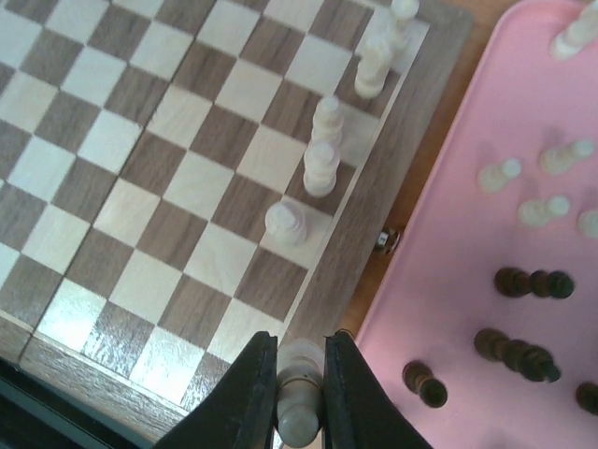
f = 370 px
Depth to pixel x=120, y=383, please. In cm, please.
18.9 cm
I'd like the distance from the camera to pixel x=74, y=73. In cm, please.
21.3 cm
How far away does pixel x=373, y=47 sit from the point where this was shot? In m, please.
0.171 m
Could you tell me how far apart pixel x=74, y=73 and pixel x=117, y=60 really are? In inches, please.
1.0 in
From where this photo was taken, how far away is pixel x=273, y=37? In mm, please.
212 mm
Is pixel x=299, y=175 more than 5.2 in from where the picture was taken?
yes
